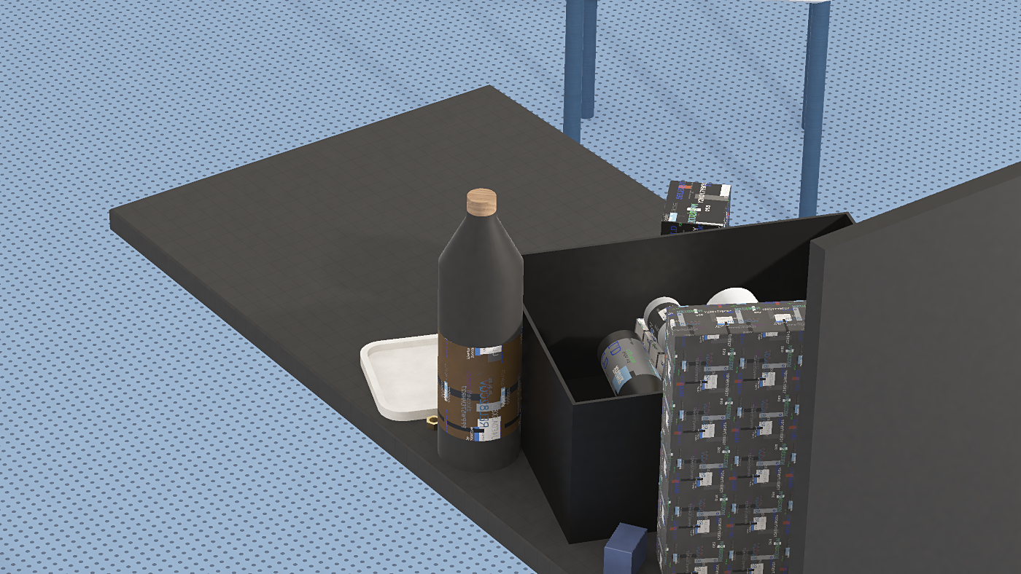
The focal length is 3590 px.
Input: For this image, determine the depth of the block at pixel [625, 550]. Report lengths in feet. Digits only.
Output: 12
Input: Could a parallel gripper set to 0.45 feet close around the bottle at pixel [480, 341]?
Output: Yep.
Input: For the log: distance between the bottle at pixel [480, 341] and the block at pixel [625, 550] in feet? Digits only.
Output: 1
